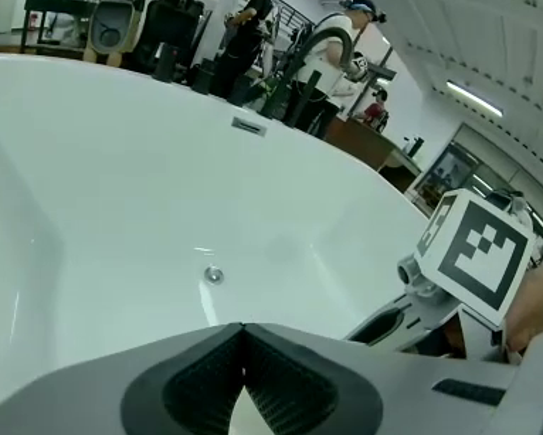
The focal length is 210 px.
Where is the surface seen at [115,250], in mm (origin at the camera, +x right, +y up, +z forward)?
(-426, -90, 492)

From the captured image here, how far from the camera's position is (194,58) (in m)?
2.27

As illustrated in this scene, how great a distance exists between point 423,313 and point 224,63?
2.46 m

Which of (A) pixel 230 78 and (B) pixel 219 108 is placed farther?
(A) pixel 230 78

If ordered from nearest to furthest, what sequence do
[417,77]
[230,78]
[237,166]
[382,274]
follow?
[237,166]
[382,274]
[230,78]
[417,77]

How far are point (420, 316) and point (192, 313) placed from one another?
519mm

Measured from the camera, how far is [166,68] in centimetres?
38.0

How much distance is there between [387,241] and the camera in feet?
2.84

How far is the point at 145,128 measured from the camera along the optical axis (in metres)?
0.41

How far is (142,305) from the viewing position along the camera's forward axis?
445 millimetres

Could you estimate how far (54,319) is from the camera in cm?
28.8

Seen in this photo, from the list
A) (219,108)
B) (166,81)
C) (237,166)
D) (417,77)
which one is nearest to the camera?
(166,81)

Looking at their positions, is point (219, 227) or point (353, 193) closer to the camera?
point (219, 227)

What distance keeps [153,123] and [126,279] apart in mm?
398

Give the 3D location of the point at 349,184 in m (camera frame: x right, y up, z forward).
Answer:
(0.345, 0.143, 0.932)

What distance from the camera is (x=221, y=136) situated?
0.53 meters

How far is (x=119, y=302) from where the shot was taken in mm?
415

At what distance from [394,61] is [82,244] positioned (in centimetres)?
752.6

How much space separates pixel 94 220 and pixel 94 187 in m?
0.09

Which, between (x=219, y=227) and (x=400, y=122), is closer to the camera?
(x=219, y=227)

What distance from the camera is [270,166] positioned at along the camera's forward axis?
65.6cm

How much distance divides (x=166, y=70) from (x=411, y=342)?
1.918 feet

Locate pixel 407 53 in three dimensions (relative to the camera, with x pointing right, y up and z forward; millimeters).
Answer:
(2796, 3216, 3367)
